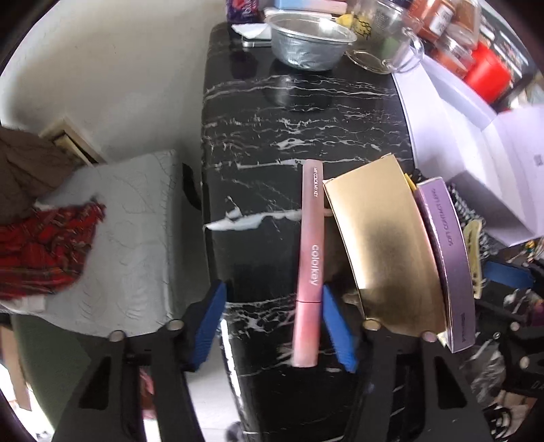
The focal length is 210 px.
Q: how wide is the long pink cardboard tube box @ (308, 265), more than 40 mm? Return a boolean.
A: False
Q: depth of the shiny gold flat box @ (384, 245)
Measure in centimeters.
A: About 8.9 cm from the camera.
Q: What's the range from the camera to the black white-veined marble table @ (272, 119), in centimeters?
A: Estimated at 15.7 cm.
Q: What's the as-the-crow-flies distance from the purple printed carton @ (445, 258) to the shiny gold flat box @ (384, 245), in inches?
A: About 1.3 in.
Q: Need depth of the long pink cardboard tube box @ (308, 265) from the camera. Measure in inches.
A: About 4.7 in from the camera.
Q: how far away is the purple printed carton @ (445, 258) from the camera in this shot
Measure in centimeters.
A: I'd say 7.0 cm.
